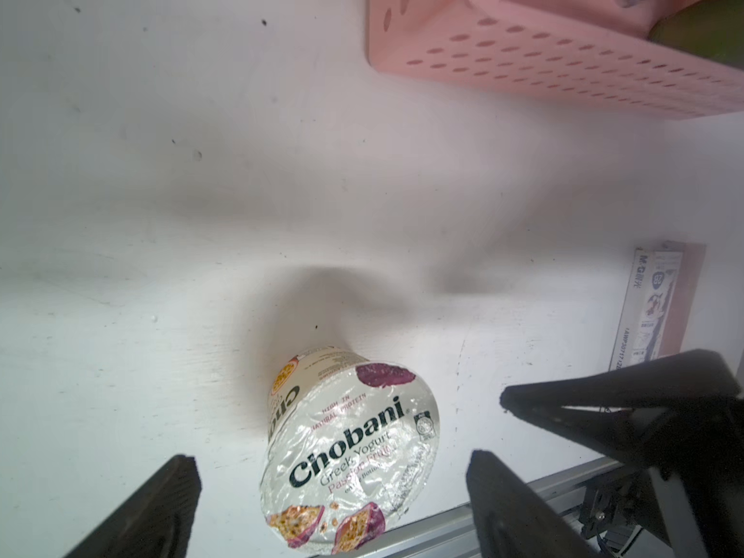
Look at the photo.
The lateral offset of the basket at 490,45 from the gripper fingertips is 0.064 m right.
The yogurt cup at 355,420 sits 0.046 m from the gripper's fingertips.
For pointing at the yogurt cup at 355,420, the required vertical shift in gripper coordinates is down.
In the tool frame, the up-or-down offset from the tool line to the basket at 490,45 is 0.110 m up.
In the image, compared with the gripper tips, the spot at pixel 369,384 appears higher.
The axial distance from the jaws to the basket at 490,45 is 0.100 m.
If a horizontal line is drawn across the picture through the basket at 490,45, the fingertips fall below it.
